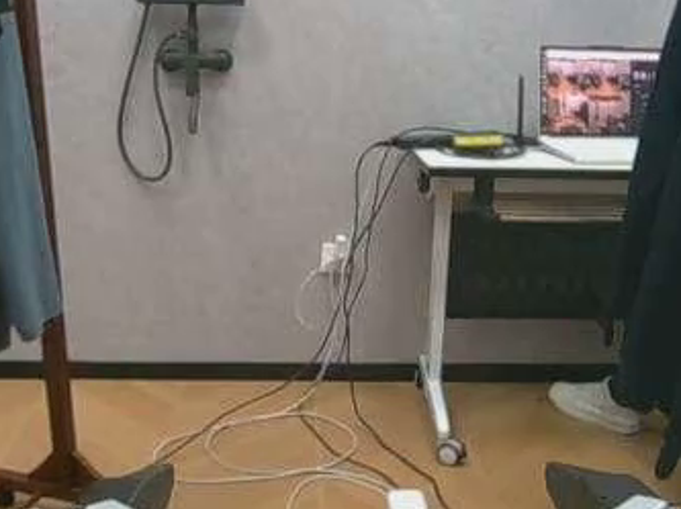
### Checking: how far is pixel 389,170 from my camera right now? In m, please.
Approximately 2.05 m

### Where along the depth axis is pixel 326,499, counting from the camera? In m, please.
Approximately 1.63 m

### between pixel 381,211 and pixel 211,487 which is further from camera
Pixel 381,211

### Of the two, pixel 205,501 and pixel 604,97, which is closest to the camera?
Pixel 205,501

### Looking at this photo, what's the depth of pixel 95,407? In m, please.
Approximately 1.99 m

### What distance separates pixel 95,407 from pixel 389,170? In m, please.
Approximately 1.04 m

